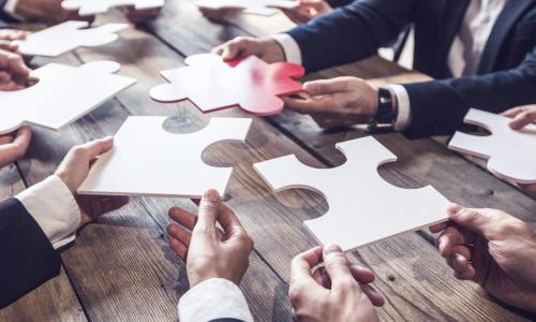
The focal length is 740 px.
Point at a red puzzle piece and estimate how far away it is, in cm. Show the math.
Location: (231, 84)
Opposite edges: (153, 87), (300, 84)
Apparent size = √((300 - 153)² + (87 - 84)²) = 147 px
Physical size ≈ 24.7 cm
Distance from the camera = focal length × physical size / apparent size = 740 × 24.7 / 147 = 124.3 cm
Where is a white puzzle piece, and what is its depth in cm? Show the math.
Location: (357, 196)
Opposite edges: (254, 166), (445, 220)
Apparent size = √((445 - 254)² + (220 - 166)²) = 198 px
Physical size ≈ 27.2 cm
Distance from the camera = focal length × physical size / apparent size = 740 × 27.2 / 198 = 101.7 cm
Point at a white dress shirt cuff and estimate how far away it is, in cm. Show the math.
Location: (53, 209)
Opposite edges: (38, 184), (72, 240)
Apparent size = √((72 - 38)² + (240 - 184)²) = 66 px
Physical size ≈ 9.1 cm
Distance from the camera = focal length × physical size / apparent size = 740 × 9.1 / 66 = 102.0 cm
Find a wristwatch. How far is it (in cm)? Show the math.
Location: (385, 110)
Opposite edges: (382, 128), (388, 89)
Apparent size = √((388 - 382)² + (128 - 89)²) = 39 px
Physical size ≈ 6.7 cm
Distance from the camera = focal length × physical size / apparent size = 740 × 6.7 / 39 = 127.1 cm
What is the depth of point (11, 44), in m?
1.441
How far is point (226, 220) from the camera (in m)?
0.996
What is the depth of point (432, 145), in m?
1.230
